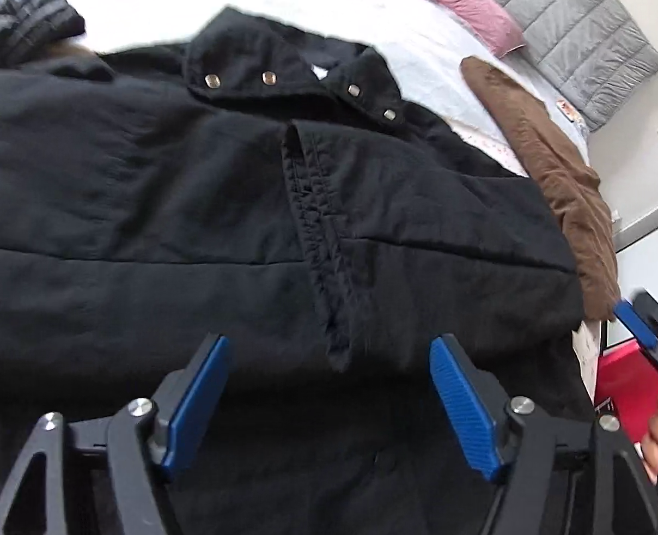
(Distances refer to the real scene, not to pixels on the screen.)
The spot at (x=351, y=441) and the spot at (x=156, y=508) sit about 147 mm from each other.
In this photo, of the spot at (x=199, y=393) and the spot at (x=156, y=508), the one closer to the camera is the spot at (x=156, y=508).
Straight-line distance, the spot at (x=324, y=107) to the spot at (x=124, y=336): 227 mm.
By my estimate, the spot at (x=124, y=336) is 122 mm from the camera.
